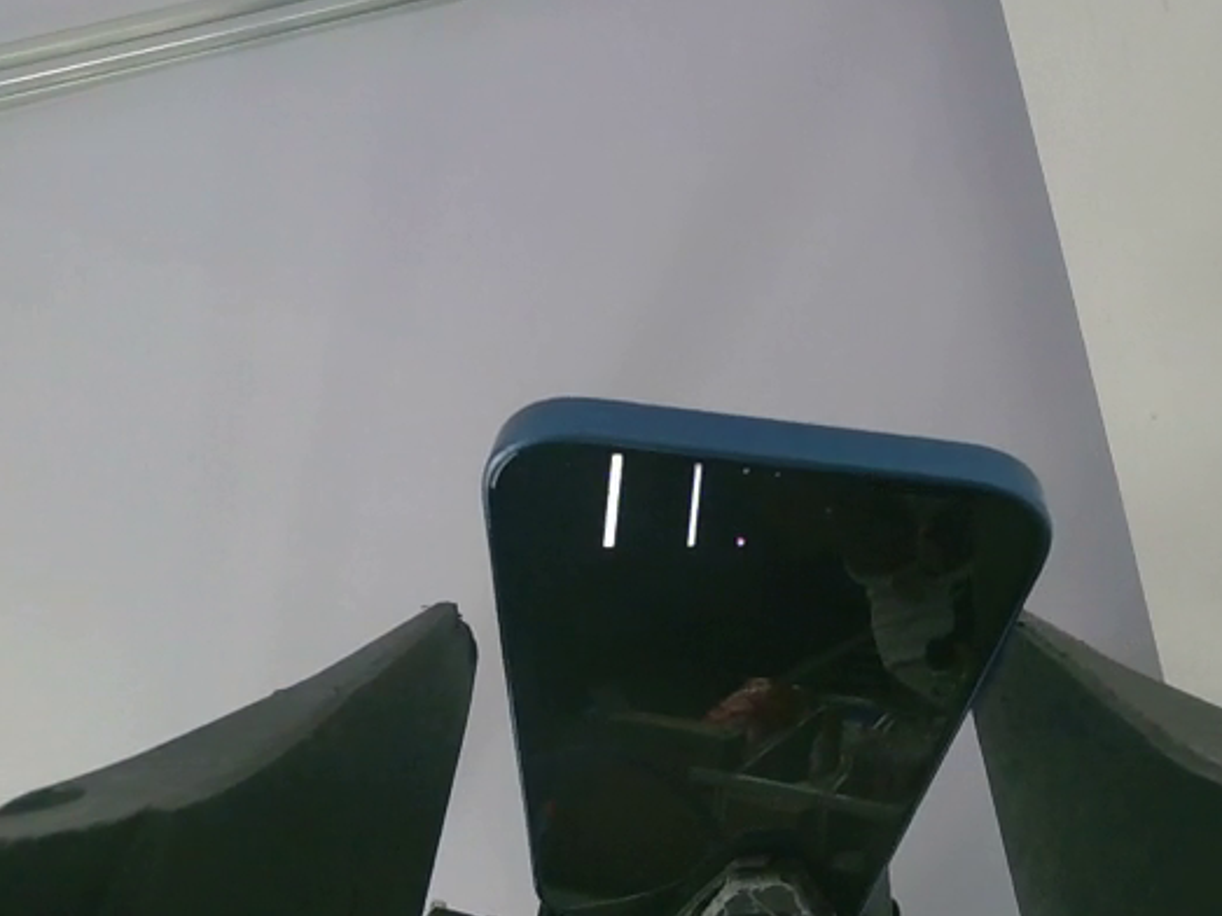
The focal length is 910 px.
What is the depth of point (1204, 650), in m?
0.578
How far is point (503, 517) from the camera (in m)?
0.121
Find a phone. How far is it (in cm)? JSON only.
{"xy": [758, 618], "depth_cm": 13.5}
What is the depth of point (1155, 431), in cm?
57.7
